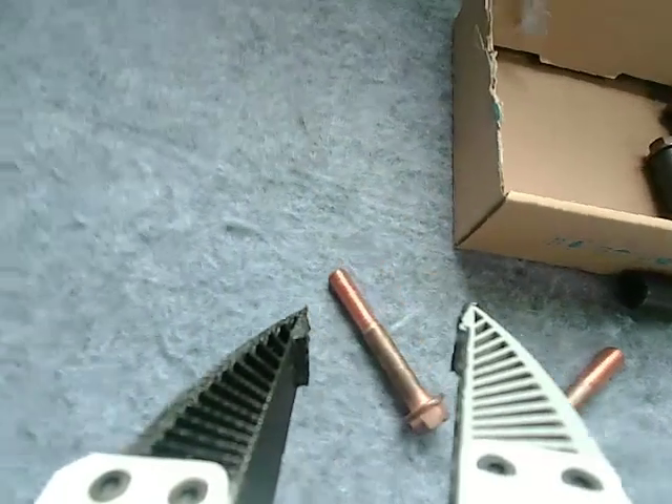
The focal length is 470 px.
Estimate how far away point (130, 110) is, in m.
0.230
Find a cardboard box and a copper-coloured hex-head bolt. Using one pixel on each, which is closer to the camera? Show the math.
Cardboard box: pixel (551, 141), depth ≈ 26.2 cm
Copper-coloured hex-head bolt: pixel (427, 412), depth ≈ 18.2 cm
Comparison: 18.2 < 26.2
Closer: copper-coloured hex-head bolt
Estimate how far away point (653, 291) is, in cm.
21.8
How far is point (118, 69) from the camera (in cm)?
23.8
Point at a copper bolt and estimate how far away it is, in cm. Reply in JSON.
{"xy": [607, 362], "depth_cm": 21.0}
